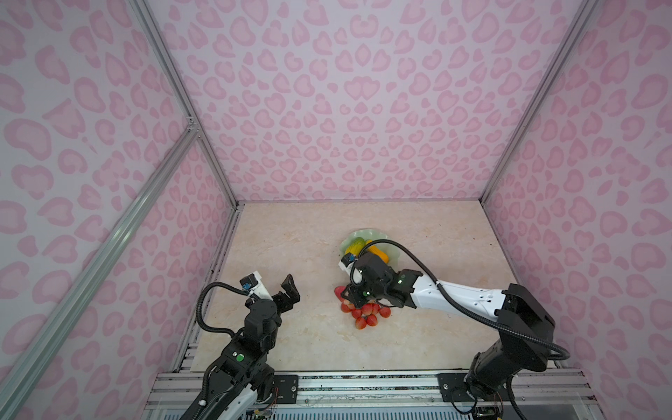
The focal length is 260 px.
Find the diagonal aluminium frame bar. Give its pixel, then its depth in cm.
(155, 179), 74.7 cm
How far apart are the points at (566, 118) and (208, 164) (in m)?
1.27
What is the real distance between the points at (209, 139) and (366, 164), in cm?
62.8
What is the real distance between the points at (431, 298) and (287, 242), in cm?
69.3
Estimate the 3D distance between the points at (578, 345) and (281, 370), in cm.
90.1
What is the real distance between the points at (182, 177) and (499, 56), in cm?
111.3
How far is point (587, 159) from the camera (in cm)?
75.1
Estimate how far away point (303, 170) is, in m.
1.14
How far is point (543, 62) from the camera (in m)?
0.82
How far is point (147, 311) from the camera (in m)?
0.75
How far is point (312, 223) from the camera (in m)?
1.16
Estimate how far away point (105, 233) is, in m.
0.62
